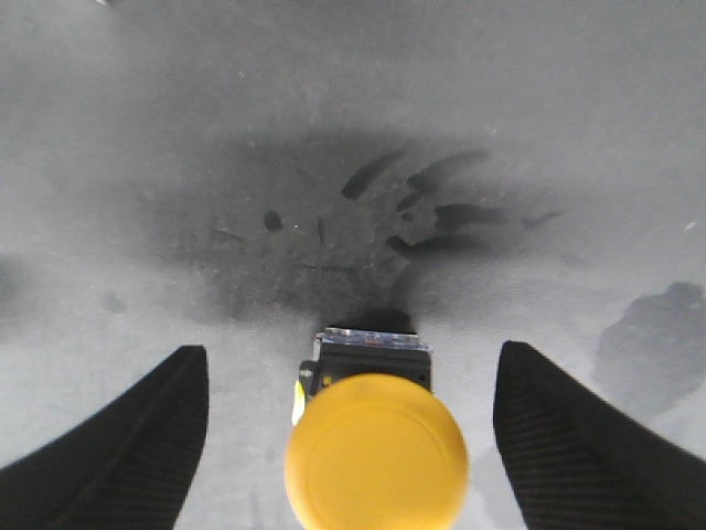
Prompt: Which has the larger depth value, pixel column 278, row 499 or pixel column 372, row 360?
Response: pixel column 278, row 499

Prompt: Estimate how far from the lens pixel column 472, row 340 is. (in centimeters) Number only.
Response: 19.2

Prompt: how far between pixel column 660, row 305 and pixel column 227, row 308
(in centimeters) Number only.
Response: 15.1

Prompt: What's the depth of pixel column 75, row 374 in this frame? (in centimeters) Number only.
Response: 19.3

